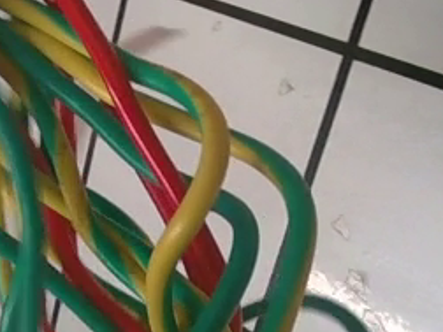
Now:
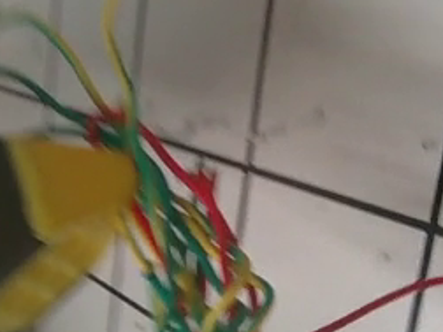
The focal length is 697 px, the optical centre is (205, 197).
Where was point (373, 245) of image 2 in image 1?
[274, 71]
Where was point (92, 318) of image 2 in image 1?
out of view
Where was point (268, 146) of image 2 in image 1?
out of view
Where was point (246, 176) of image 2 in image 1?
out of view
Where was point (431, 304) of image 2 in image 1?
[336, 145]
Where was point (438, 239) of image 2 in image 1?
[355, 64]
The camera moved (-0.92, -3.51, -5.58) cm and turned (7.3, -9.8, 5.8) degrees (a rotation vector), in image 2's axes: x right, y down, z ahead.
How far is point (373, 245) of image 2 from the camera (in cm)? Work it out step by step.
Match in image 1: (274, 71)
Lens distortion: small
Without the rotation = (274, 71) rotated by (-7.3, 9.8, -5.8) degrees = (387, 146)
Disparity in y = 146 − 245 = -99 px
Pixels from centre = 146 − 197 = -51 px
Depth = (focal length × move down − pixels from centre × move ahead) / disparity = (697 × (-3.51) − (-51) × (-5.58)) / (-99) = (-2446.47 − 284.58) / (-99) = -2731.05 / (-99) = 27.6 cm
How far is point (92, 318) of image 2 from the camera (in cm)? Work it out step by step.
Match in image 1: out of view, so can't triangulate
Depth ≈ 44.7 cm
